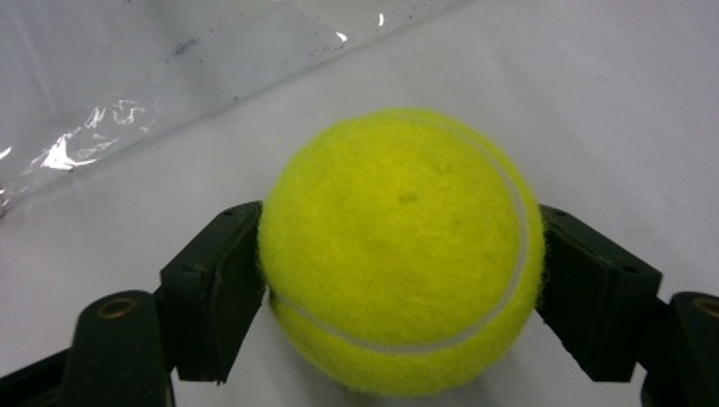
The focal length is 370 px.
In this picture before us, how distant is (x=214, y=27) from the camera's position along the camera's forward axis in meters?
0.154

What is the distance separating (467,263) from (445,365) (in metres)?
0.019

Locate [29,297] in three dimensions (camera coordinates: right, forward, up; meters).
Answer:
(-0.108, 0.120, -0.031)

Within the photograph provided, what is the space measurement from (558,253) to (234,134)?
113mm

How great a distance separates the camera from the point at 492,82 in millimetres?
145

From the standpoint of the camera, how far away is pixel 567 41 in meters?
0.152

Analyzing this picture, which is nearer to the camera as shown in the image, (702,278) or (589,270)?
(589,270)

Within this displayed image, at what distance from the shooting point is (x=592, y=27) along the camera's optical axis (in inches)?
6.05

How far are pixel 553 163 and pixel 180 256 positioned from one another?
126 mm

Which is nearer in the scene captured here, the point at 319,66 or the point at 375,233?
the point at 375,233

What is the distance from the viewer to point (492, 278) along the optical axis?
6.8cm

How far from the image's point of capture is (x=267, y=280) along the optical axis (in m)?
0.080

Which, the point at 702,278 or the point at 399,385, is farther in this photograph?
the point at 702,278

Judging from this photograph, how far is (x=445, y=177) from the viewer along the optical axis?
7.3 cm

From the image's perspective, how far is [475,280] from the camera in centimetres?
6.8

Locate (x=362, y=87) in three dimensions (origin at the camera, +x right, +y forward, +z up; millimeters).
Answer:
(1, 145, 45)

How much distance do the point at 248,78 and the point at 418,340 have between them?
0.122 metres

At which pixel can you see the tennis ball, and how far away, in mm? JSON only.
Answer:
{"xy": [399, 250], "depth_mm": 68}
